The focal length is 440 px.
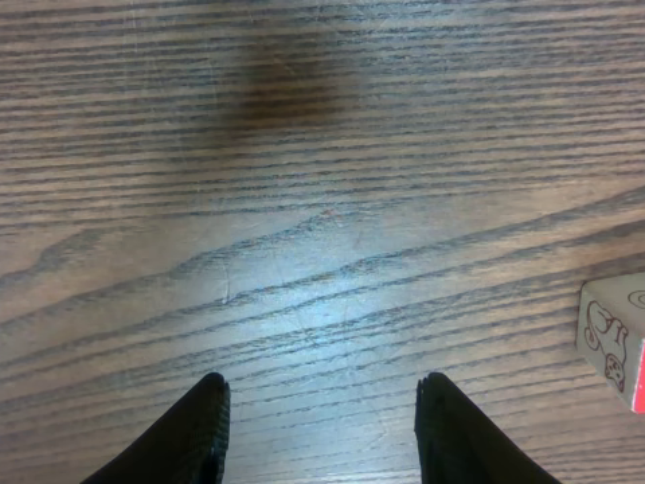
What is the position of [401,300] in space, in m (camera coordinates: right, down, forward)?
(0.027, 0.020, 0.149)

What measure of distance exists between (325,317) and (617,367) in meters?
0.09

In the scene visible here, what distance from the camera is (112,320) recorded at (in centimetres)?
14.9

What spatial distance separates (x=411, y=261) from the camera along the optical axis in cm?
14.3

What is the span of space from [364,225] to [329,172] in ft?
0.07

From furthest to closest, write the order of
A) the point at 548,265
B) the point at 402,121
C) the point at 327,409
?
the point at 327,409 > the point at 548,265 > the point at 402,121

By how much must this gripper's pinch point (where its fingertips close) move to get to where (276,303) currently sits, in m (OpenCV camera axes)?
(-0.014, -0.013, 0.053)

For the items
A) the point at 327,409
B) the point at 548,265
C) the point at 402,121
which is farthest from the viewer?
the point at 327,409

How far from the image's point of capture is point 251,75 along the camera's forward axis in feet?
0.39

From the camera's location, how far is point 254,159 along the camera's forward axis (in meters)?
0.13

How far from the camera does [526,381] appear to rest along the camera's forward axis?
16.6cm

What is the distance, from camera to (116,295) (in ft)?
0.47

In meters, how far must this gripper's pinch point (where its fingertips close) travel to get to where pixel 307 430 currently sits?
0.09

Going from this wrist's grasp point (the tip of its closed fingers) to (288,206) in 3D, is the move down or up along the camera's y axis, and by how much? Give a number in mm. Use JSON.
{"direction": "up", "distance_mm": 45}

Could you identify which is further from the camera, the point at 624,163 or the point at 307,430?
the point at 307,430

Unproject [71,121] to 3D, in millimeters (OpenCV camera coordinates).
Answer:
(-70, -34, 121)

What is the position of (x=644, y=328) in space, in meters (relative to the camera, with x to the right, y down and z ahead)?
(0.091, 0.025, 0.123)

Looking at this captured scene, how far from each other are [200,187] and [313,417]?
0.10m

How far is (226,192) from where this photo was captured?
131 millimetres

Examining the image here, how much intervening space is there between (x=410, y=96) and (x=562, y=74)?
4.2 cm

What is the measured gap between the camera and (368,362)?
160 mm

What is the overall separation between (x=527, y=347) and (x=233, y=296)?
0.11 metres

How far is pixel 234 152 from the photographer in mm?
126

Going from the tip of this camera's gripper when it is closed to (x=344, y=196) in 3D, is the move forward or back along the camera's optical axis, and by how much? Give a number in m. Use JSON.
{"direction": "forward", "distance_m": 0.038}

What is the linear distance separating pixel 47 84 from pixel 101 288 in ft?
0.21

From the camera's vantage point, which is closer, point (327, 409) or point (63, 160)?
point (63, 160)

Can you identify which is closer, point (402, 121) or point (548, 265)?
point (402, 121)
